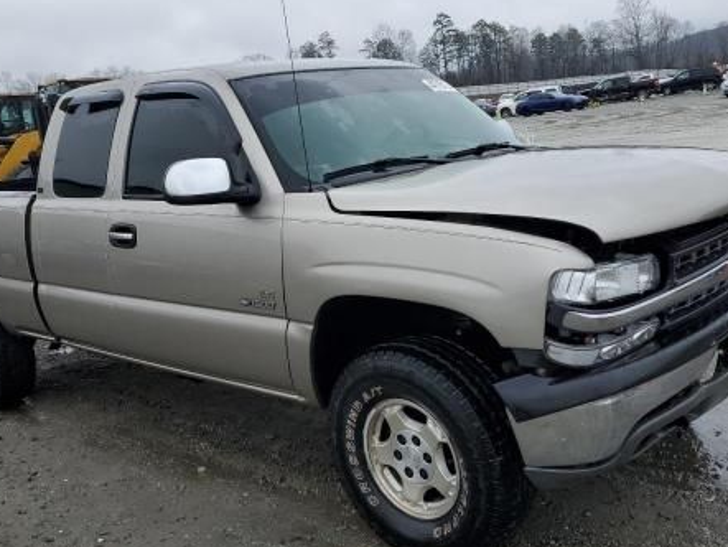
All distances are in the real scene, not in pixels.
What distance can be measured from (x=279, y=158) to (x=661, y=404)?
1817 millimetres

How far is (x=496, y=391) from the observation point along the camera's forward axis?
2.83 metres

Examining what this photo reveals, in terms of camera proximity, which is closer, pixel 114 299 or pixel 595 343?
pixel 595 343

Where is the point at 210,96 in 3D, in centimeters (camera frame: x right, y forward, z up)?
(-71, 387, 82)

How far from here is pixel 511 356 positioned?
292 centimetres

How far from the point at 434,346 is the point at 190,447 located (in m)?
2.10

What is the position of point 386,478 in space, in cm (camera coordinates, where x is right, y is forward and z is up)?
(9, 337, -83)

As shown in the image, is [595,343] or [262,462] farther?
[262,462]

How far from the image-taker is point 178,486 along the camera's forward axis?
419cm

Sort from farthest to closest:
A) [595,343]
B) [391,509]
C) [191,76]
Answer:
[191,76] > [391,509] > [595,343]

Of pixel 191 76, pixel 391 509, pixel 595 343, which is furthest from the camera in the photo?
pixel 191 76

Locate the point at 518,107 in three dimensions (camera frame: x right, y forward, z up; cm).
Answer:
(886, 4791, 952)

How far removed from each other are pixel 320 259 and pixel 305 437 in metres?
1.69

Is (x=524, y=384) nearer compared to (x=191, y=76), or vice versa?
(x=524, y=384)

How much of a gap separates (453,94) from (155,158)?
1.62 m

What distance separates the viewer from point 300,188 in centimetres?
345

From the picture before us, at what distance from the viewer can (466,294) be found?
9.22ft

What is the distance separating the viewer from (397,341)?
10.5ft

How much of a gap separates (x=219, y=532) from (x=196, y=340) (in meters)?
0.87

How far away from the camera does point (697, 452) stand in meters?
3.97

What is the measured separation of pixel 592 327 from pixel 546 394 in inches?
10.8

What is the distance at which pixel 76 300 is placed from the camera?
179 inches

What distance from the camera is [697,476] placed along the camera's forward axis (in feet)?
12.3
